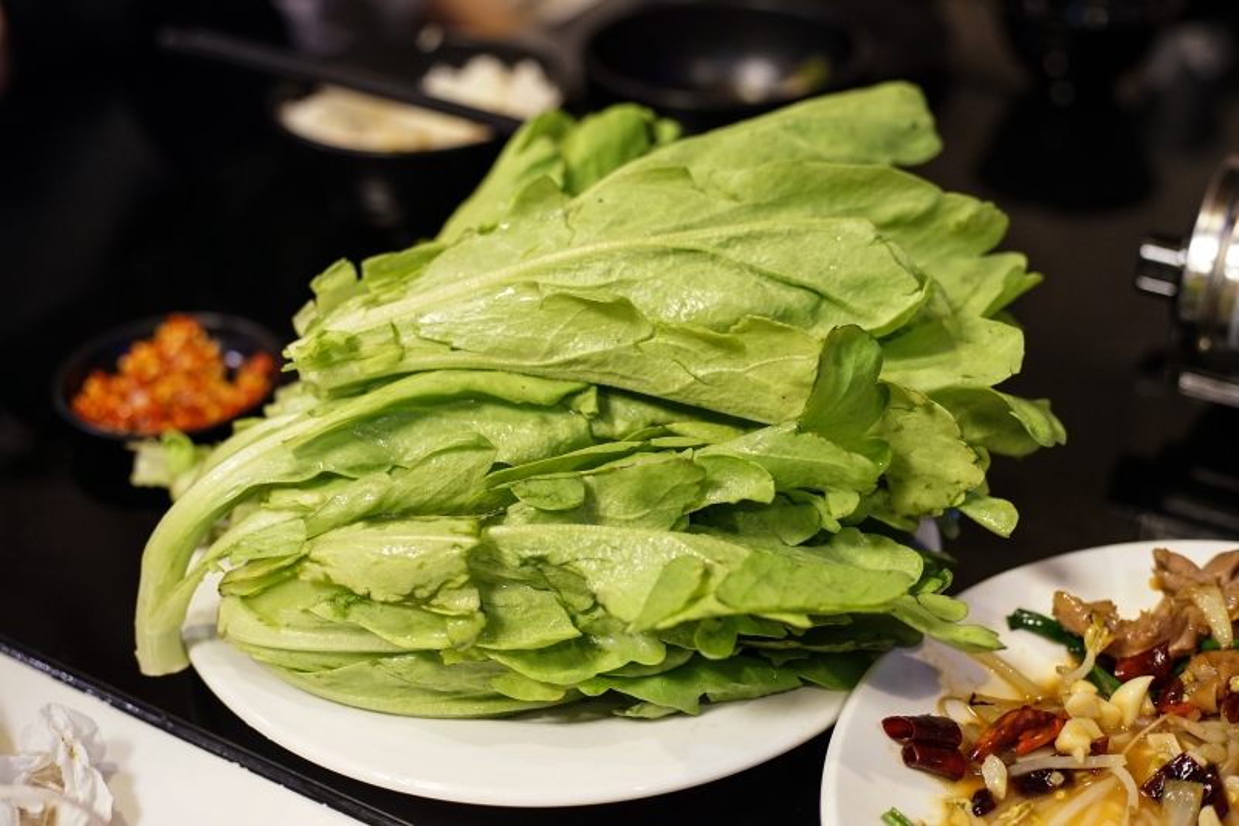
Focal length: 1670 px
<question>Set the gripper width for the leafy green vegetable @ [624, 433]: how wide is it?</question>
<answer>around 19.1 centimeters</answer>
<question>What size is the leafy green vegetable @ [624, 433] along its longest edge?</question>
<answer>around 30.9 centimeters</answer>
<question>What's the depth to the white ceramic plate @ [505, 744]?</question>
<answer>around 53.3 centimeters</answer>
